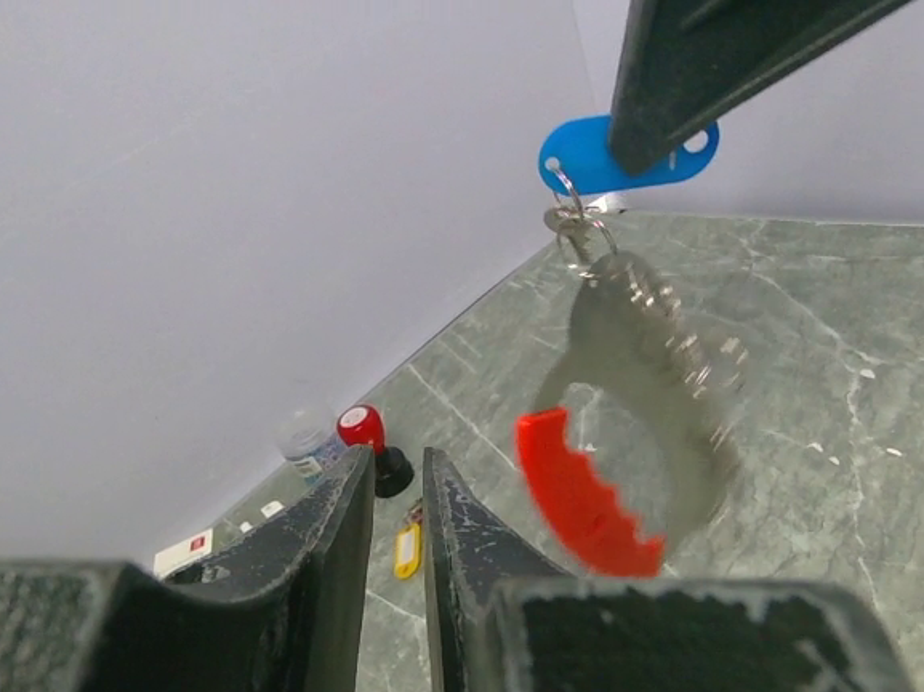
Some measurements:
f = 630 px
the yellow key tag lateral offset from jaws (mm; count right as positive) = -13
the yellow key tag ahead of fingertips along the approach axis (mm) = 134
